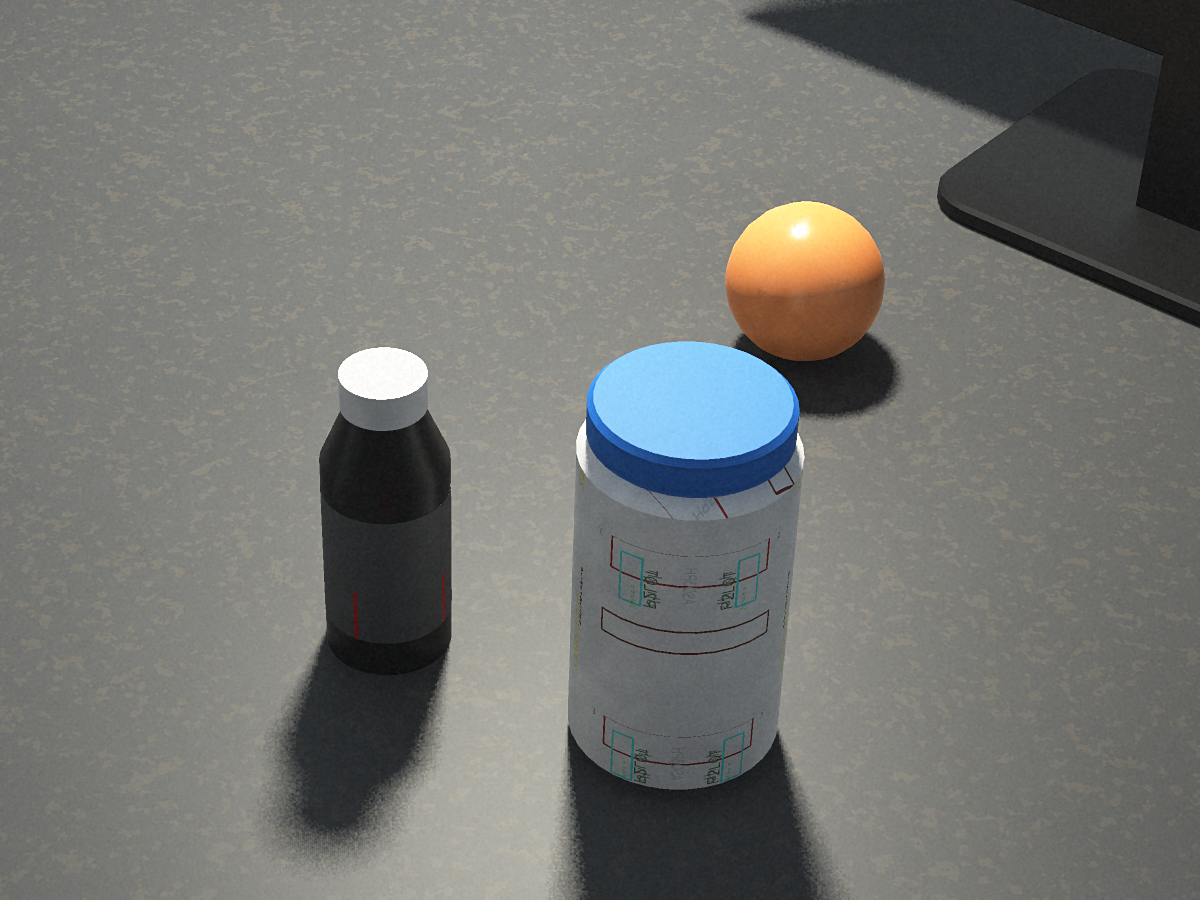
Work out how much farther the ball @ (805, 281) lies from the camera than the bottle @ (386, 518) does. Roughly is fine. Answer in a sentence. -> With the bottle @ (386, 518) set to zero depth, the ball @ (805, 281) sits at 16 centimetres.
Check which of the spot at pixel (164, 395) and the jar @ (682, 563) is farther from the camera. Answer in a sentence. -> For the spot at pixel (164, 395) versus the jar @ (682, 563), the deeper object is the spot at pixel (164, 395).
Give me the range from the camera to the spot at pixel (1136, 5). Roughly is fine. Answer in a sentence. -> In this image, the depth of the spot at pixel (1136, 5) is roughly 114 centimetres.
